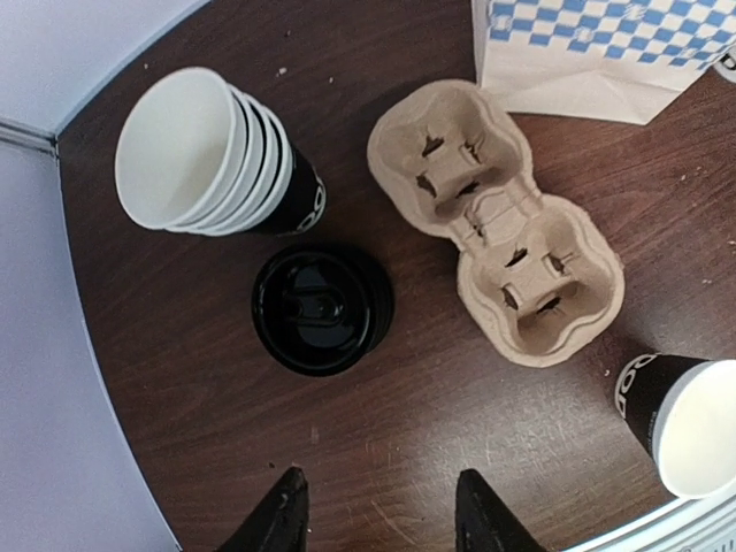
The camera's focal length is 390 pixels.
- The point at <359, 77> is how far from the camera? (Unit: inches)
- I'd estimate 12.3 in.
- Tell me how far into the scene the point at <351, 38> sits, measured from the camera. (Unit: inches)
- It's 12.4 in away.
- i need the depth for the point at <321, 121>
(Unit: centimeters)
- I'd say 32.1 cm.
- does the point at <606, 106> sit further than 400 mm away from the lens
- no
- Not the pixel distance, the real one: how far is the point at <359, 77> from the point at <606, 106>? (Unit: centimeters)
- It's about 21.3 cm.
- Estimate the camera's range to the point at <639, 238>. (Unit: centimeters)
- Somewhere near 26.4 cm.
